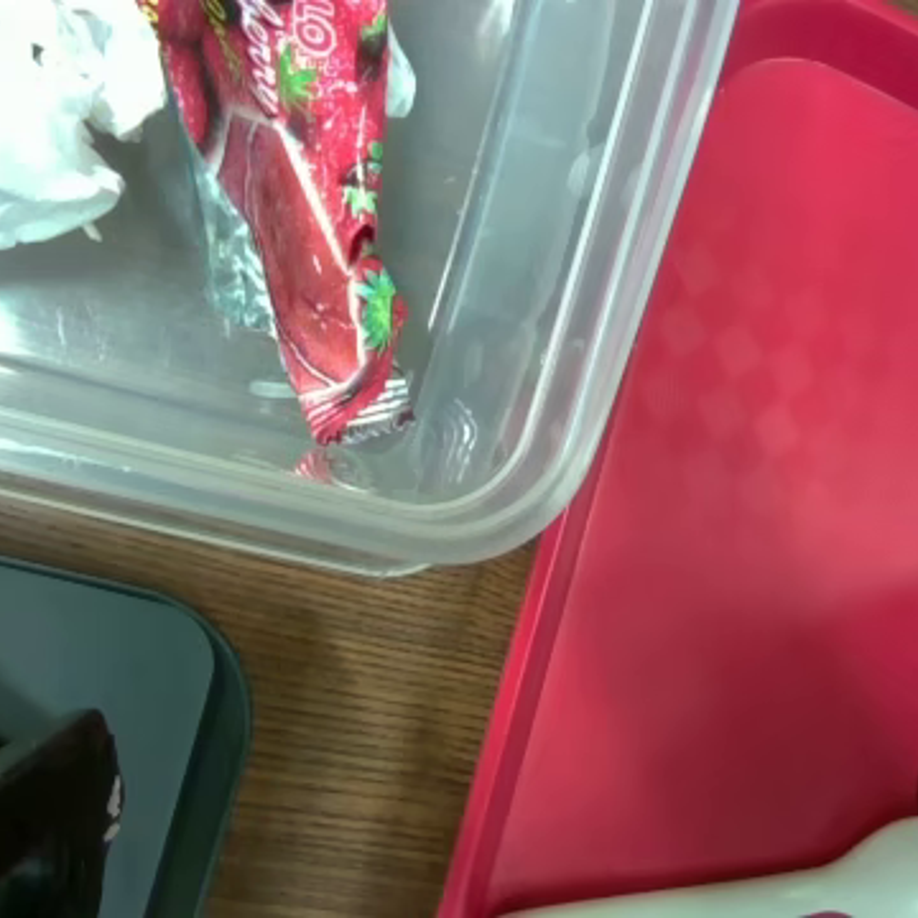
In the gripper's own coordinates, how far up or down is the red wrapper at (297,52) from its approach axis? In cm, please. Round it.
The gripper should go 7 centimeters up.
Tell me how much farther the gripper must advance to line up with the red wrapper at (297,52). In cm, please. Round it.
12 centimeters more.
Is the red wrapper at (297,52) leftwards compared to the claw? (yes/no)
yes
